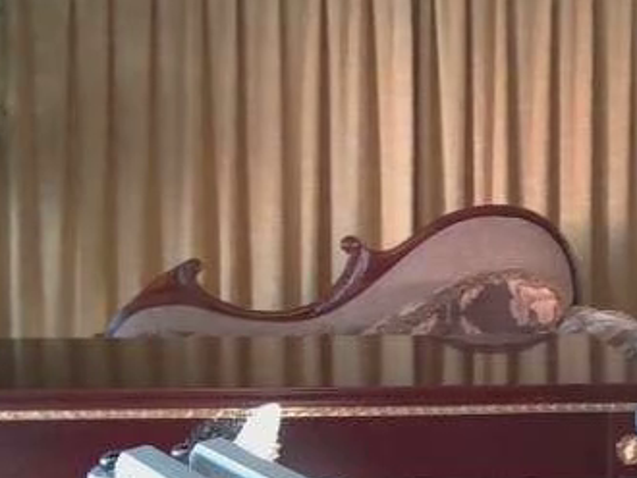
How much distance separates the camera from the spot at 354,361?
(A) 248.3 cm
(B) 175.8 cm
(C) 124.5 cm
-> C
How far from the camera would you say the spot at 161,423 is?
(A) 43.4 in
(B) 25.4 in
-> A
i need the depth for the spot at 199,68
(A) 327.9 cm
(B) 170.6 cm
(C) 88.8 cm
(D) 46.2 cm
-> A
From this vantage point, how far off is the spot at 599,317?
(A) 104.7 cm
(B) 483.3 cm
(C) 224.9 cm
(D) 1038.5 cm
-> C
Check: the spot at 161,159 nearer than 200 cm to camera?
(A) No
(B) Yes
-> A
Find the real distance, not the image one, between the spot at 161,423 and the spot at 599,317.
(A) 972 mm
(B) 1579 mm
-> B
